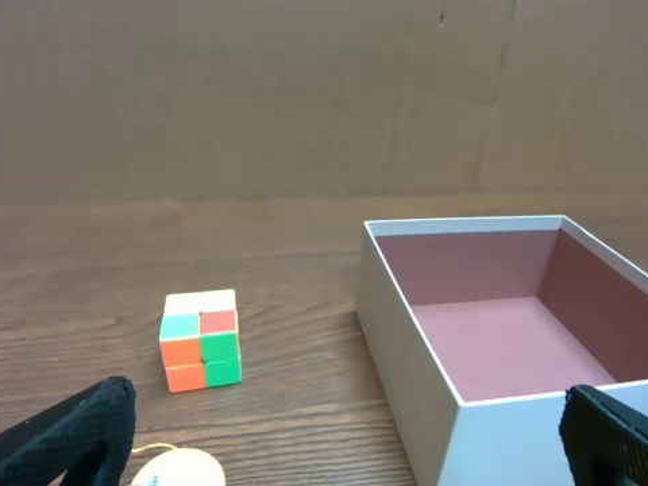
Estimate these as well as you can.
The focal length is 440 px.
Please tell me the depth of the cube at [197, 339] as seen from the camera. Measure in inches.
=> 11.2 in
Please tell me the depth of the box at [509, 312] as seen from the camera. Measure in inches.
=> 16.4 in
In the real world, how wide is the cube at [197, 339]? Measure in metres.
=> 0.049 m
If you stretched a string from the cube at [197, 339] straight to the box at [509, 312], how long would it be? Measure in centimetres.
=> 28.2 cm
